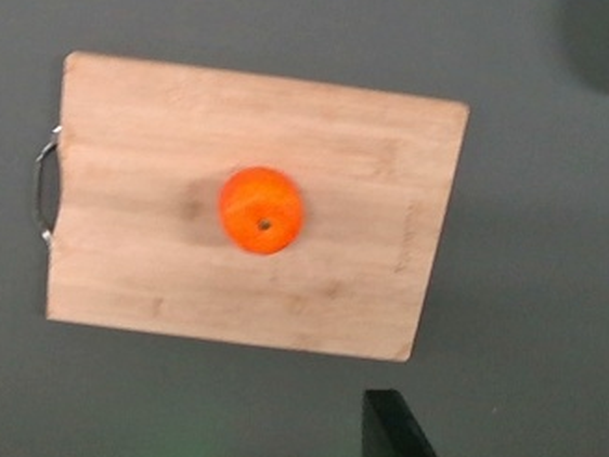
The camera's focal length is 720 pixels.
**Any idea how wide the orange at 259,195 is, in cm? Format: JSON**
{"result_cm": 6.5}

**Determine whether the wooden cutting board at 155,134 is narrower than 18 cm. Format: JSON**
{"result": false}

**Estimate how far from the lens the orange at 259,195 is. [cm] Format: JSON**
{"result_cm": 55.2}

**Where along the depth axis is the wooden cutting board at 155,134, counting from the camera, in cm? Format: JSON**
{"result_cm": 59.5}

